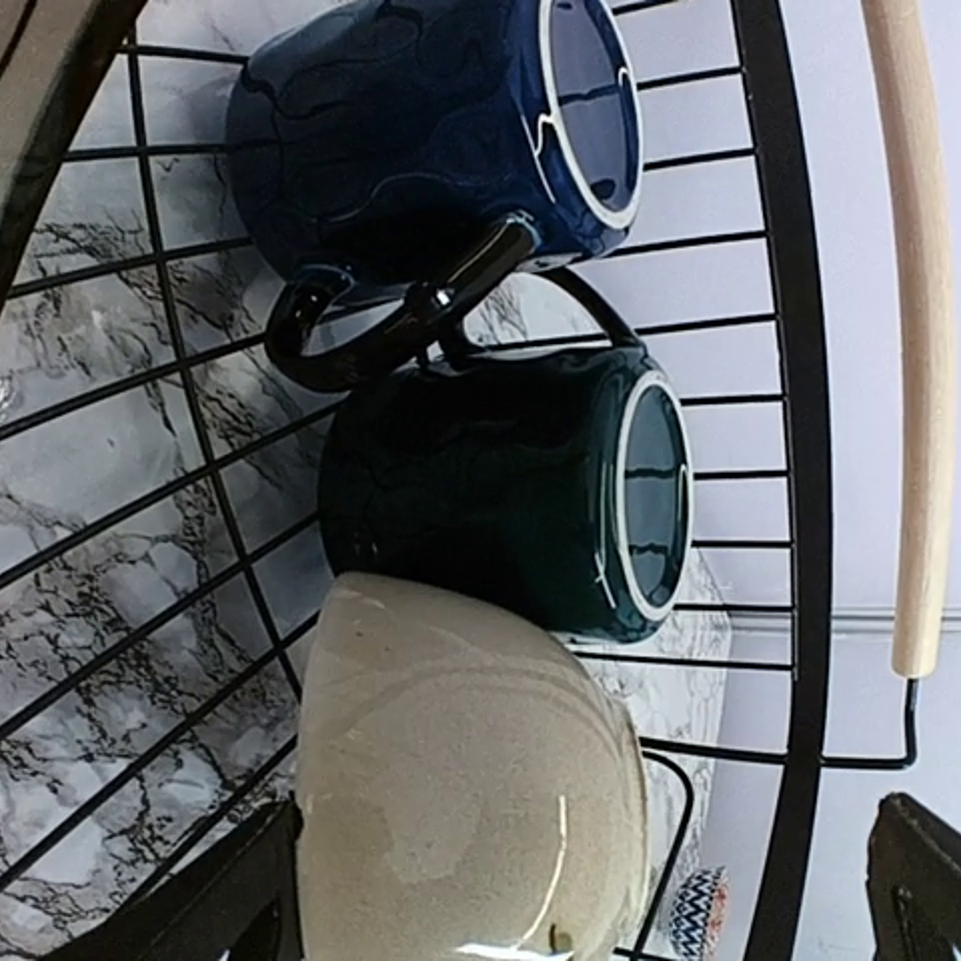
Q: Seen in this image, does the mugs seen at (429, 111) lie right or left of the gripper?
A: left
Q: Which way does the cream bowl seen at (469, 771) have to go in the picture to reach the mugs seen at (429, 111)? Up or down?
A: up
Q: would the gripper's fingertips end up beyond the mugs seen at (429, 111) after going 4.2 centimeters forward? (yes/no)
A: no
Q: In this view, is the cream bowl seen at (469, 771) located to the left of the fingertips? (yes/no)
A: yes
